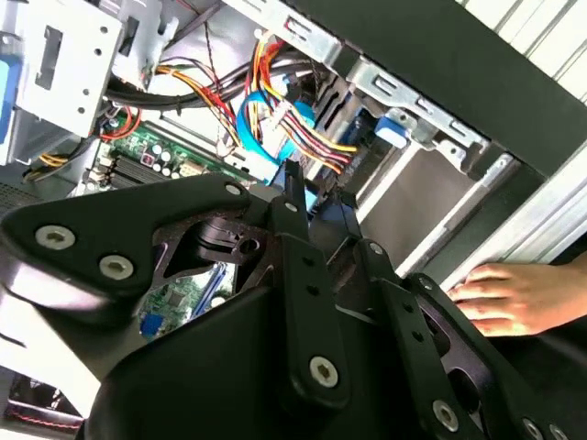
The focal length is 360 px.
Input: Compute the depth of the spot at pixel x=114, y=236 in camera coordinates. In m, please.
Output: 0.072 meters
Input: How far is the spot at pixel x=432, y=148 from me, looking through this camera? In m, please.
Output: 0.197 meters
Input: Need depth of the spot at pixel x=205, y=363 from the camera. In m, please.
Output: 0.063 meters
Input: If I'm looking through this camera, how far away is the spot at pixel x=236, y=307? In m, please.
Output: 0.078 meters
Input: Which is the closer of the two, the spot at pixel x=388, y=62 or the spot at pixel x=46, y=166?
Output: the spot at pixel x=388, y=62
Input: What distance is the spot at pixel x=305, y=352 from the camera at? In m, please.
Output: 0.066 meters
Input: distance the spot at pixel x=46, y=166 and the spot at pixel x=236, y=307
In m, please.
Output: 0.332 meters
